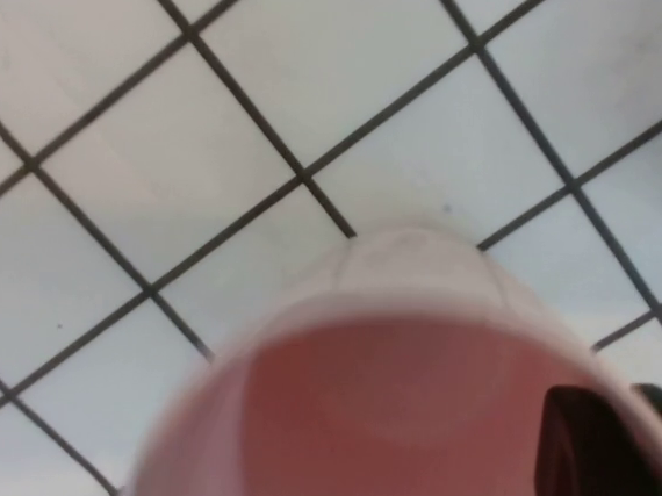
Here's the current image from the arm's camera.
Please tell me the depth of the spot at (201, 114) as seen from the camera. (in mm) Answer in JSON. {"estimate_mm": 189}
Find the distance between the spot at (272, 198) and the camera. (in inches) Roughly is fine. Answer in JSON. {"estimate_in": 8}
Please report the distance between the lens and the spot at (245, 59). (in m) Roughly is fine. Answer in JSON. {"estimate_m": 0.19}
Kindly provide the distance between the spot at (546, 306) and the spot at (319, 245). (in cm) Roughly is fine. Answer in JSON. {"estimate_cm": 7}
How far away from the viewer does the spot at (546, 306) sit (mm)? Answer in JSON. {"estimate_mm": 201}
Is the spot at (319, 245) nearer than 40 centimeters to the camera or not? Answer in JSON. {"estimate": true}
